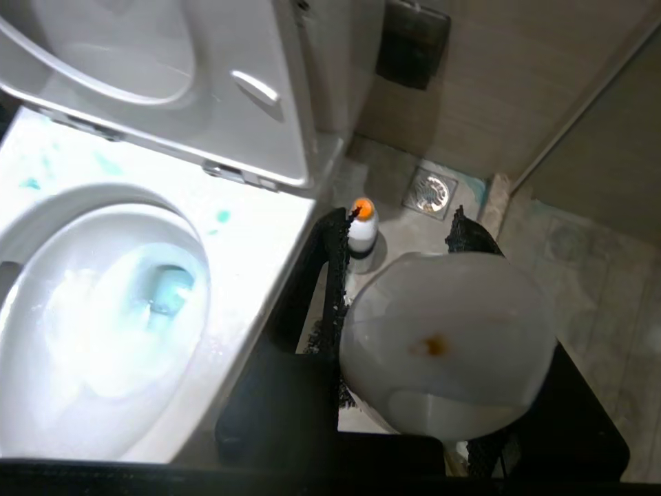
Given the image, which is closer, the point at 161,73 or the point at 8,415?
the point at 161,73

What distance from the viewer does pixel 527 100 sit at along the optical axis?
0.696 m

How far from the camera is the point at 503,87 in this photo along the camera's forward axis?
2.272 feet

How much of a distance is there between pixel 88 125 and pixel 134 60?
166 millimetres

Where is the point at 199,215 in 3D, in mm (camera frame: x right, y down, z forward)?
(-157, -39, 550)

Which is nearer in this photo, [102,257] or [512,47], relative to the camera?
[512,47]

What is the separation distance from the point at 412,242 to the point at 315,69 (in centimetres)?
61.2

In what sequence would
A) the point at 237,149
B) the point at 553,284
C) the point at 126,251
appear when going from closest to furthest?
the point at 237,149, the point at 126,251, the point at 553,284

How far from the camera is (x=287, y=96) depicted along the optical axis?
1.251 feet

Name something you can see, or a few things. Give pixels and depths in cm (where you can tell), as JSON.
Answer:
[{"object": "small bottle", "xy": [363, 231]}, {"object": "floor drain", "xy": [431, 191], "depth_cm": 98.4}]

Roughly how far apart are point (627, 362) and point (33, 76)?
1065mm

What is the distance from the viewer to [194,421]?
491 millimetres

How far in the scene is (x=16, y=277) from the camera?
605mm

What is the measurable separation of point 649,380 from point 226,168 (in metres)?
0.888

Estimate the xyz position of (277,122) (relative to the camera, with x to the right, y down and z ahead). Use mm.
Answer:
(-49, -117, 420)

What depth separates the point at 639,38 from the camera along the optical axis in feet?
1.668

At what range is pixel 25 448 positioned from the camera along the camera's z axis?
0.567 m

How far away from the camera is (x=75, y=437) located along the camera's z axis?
59.2 cm
